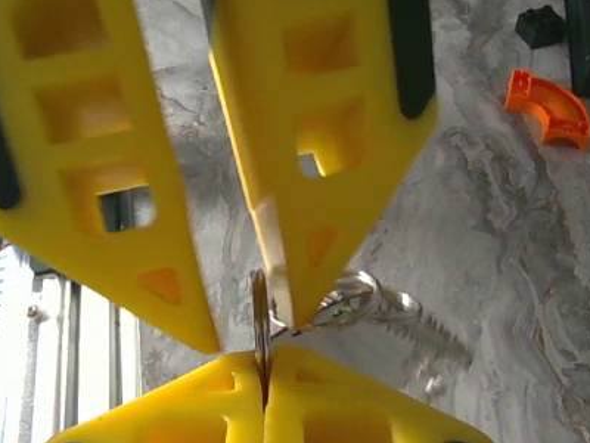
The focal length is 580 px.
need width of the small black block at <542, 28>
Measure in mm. 40 mm
